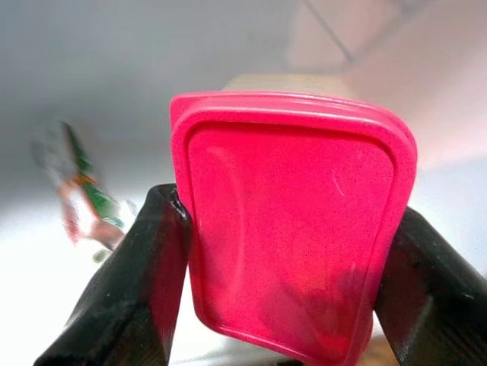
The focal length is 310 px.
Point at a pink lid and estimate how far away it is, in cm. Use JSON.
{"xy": [294, 182], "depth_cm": 7.4}
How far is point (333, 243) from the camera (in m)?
0.076
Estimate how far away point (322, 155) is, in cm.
7.0
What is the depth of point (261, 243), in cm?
8.4
